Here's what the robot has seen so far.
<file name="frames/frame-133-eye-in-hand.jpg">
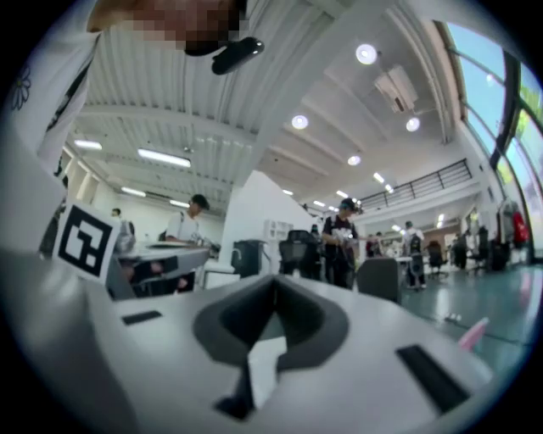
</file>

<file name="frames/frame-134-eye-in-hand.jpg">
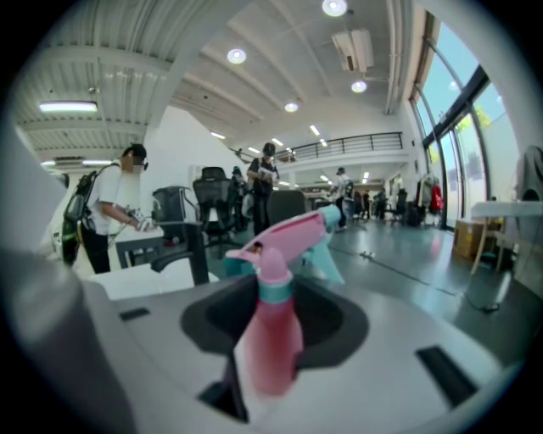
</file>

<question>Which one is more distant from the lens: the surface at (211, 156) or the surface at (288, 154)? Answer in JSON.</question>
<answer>{"result": "surface at (288, 154)"}</answer>
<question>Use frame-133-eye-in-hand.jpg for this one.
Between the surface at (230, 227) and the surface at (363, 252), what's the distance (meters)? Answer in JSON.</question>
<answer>{"result_m": 5.73}</answer>
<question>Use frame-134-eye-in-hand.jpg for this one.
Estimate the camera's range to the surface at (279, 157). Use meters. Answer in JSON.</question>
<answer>{"result_m": 7.77}</answer>
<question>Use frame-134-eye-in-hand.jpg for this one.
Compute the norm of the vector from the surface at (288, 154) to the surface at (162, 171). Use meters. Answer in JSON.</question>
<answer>{"result_m": 6.54}</answer>
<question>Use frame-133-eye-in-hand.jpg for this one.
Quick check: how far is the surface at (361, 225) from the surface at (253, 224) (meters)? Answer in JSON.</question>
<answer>{"result_m": 5.65}</answer>
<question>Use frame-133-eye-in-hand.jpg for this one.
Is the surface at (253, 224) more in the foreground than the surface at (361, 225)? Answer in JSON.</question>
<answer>{"result": true}</answer>
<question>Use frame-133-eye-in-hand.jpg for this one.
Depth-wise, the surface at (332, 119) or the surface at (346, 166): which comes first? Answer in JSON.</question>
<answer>{"result": "surface at (332, 119)"}</answer>
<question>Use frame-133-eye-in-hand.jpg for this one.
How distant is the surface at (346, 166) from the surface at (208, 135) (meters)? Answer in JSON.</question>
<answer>{"result_m": 7.54}</answer>
